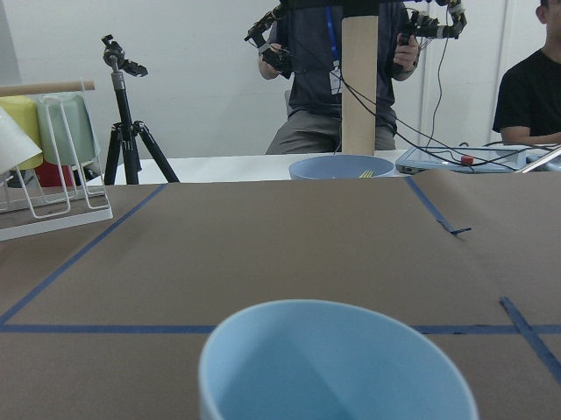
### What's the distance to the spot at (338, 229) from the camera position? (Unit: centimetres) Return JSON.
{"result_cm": 46.9}

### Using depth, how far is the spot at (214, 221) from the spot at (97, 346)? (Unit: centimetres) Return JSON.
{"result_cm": 24.0}

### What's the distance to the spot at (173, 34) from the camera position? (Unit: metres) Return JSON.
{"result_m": 2.336}

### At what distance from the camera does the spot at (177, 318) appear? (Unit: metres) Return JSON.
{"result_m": 0.322}

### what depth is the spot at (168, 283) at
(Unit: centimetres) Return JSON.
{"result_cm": 37.3}

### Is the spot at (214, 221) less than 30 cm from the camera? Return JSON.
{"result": false}

